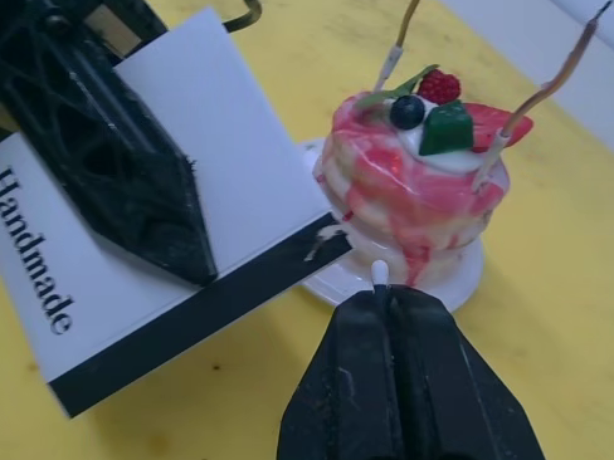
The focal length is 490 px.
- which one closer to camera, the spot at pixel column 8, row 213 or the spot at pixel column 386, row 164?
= spot at pixel column 8, row 213
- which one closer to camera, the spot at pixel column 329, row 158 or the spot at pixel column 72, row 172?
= spot at pixel column 72, row 172
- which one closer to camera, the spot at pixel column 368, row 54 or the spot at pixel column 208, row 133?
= spot at pixel column 208, row 133
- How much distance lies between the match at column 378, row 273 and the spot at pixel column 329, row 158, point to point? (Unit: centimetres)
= 11.9
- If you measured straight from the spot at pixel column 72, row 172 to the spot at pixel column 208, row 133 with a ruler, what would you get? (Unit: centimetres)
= 3.3
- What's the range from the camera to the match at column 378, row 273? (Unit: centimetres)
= 10.8
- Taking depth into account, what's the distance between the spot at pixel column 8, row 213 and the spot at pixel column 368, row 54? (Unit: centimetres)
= 31.1
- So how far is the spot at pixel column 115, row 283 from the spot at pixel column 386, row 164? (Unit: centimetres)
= 11.5
